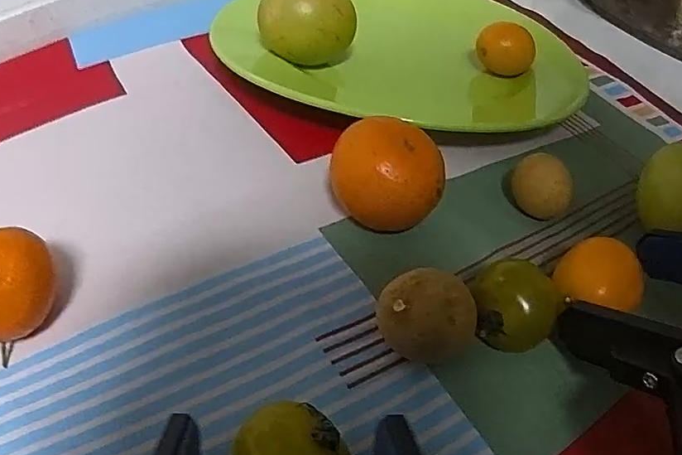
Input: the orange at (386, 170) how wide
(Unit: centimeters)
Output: 3.9 centimeters
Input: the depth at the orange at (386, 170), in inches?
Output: 6.2 inches
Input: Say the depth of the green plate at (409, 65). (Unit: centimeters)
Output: 25.8 centimeters
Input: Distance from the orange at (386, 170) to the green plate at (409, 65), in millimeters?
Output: 138 millimeters
